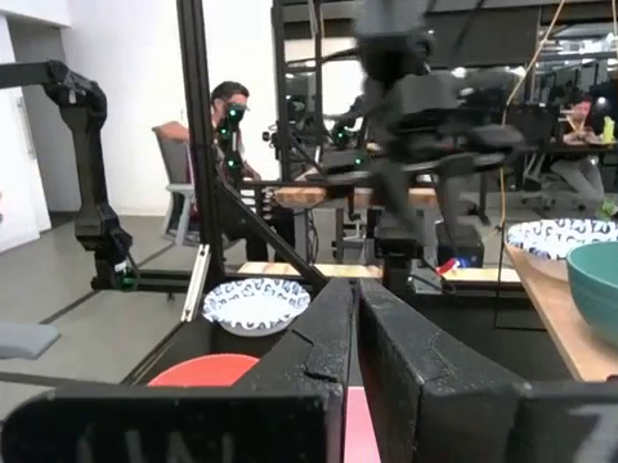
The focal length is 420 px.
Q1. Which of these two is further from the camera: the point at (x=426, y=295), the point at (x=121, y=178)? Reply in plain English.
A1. The point at (x=121, y=178) is the farther one.

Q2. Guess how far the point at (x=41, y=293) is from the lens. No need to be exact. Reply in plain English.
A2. That's 2.9 metres.

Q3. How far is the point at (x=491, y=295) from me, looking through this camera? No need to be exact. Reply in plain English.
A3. 0.7 metres, roughly.

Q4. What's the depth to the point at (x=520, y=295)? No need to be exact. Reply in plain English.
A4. 0.7 metres or so.

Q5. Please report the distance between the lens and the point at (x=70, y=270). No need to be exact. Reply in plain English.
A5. It's about 3.2 metres away.

